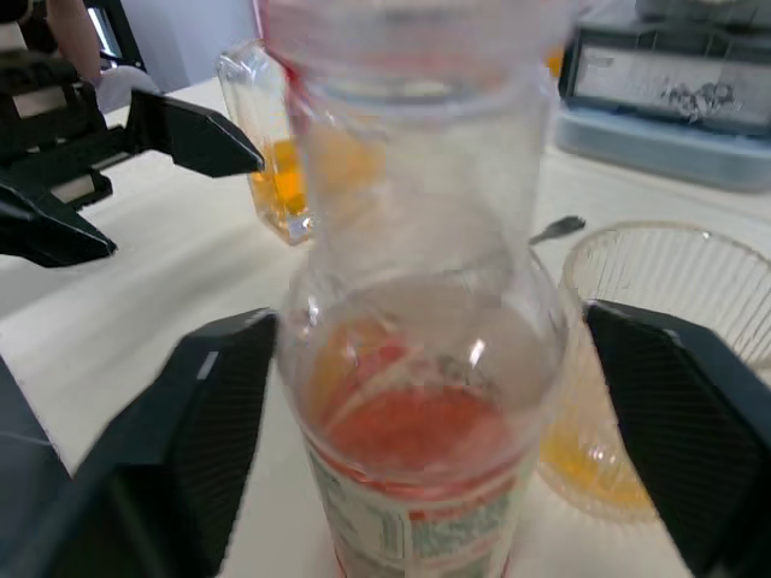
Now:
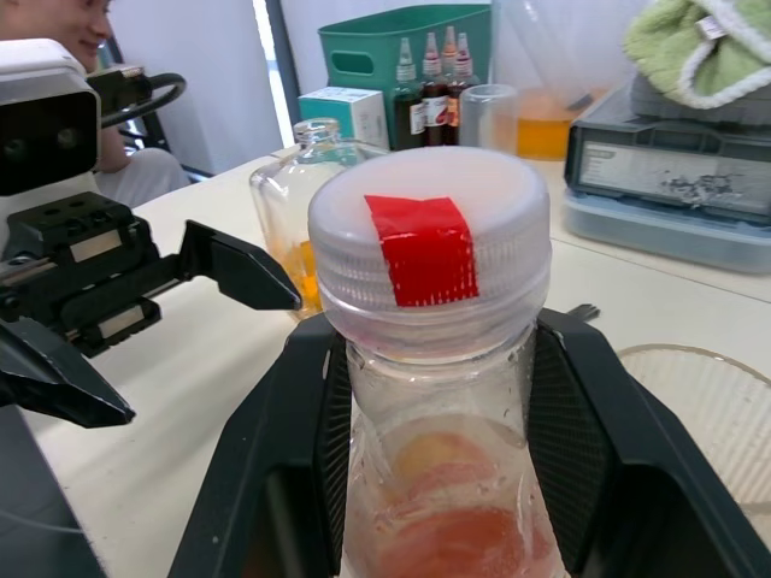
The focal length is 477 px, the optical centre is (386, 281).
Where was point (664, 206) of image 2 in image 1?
[661, 119]
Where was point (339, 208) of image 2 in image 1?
out of view
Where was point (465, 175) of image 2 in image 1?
out of view
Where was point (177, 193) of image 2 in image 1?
hidden
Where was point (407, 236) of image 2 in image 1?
moved
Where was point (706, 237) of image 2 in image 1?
[702, 150]
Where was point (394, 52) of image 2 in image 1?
out of view
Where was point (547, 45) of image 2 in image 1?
out of view
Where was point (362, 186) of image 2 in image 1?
out of view
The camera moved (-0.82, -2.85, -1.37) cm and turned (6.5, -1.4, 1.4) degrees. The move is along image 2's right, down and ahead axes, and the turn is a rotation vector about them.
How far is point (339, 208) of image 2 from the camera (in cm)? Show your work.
Match in image 1: out of view, so can't triangulate
Depth ≈ 6.9 cm
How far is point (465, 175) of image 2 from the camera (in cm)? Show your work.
Match in image 1: out of view, so can't triangulate
Depth ≈ 7.4 cm
